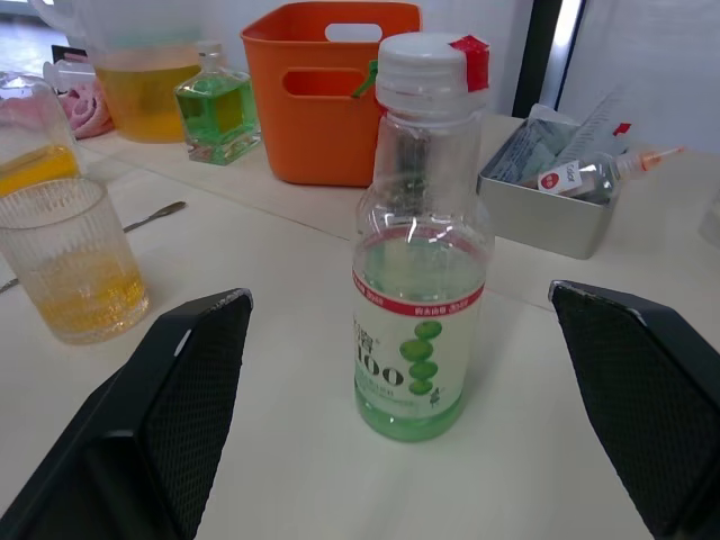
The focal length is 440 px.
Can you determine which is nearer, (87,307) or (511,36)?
(87,307)

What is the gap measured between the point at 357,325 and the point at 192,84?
0.414 m

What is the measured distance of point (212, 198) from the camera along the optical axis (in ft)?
1.533

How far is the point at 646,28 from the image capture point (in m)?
0.635

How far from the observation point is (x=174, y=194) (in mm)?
477

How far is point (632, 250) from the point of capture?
0.381 metres

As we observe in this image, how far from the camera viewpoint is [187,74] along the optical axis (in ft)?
1.822

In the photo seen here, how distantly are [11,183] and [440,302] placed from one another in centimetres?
44.4

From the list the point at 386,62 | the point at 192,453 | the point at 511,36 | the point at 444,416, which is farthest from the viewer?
the point at 511,36

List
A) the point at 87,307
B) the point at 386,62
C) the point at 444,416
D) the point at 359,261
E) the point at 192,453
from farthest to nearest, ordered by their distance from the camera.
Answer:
the point at 87,307 → the point at 444,416 → the point at 359,261 → the point at 386,62 → the point at 192,453

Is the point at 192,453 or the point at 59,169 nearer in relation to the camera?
the point at 192,453

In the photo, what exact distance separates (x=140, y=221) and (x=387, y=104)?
0.353 meters

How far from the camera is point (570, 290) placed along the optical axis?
95mm

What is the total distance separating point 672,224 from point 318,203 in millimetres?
341

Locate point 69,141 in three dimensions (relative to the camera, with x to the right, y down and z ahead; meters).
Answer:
(-0.294, -0.125, 0.438)

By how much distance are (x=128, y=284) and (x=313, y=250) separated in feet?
0.488

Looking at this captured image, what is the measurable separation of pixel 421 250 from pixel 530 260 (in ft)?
0.762

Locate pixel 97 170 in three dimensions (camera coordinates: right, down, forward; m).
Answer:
(-0.316, -0.114, 0.522)

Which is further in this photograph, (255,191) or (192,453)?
(255,191)

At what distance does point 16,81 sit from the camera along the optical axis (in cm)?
40.8

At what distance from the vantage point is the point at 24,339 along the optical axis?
0.987 ft

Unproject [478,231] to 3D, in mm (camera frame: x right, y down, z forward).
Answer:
(46, -13, 173)

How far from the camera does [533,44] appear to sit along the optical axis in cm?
71.6
